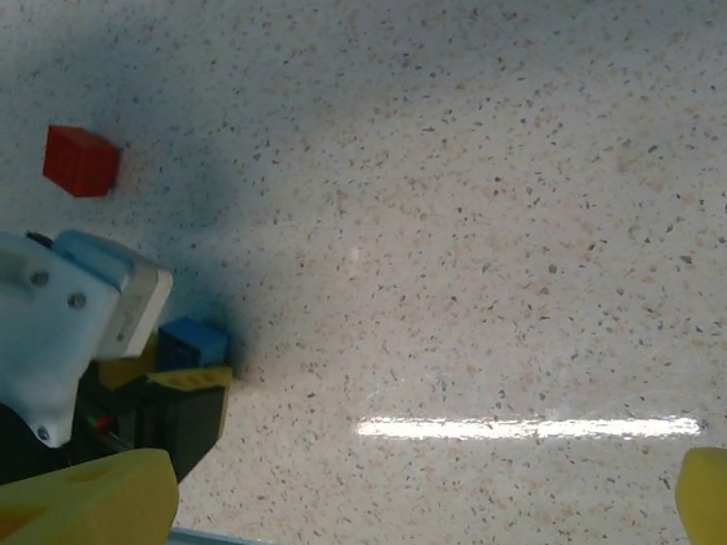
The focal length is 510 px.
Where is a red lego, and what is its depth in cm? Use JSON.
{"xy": [82, 161], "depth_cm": 28.5}
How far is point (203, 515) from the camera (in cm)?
33.6
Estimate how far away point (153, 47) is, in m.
0.278
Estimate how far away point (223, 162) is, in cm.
27.3
